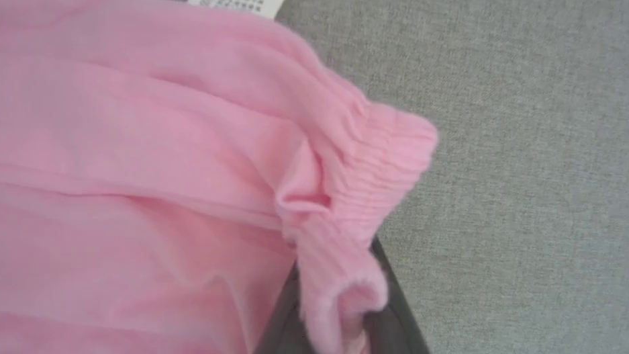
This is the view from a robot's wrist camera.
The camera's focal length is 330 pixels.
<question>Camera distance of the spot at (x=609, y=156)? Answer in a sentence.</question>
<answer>The photo places the spot at (x=609, y=156) at a depth of 14.2 centimetres.</answer>
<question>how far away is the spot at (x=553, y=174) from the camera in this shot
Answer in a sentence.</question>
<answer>The distance from the camera to the spot at (x=553, y=174) comes out to 14.0 centimetres.</answer>
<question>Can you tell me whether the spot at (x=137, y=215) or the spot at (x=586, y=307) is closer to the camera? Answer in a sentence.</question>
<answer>Between the spot at (x=137, y=215) and the spot at (x=586, y=307), the one more in the foreground is the spot at (x=137, y=215).</answer>
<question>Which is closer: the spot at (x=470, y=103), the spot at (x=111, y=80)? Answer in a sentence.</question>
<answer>Out of the spot at (x=470, y=103) and the spot at (x=111, y=80), closest to the camera is the spot at (x=111, y=80).</answer>
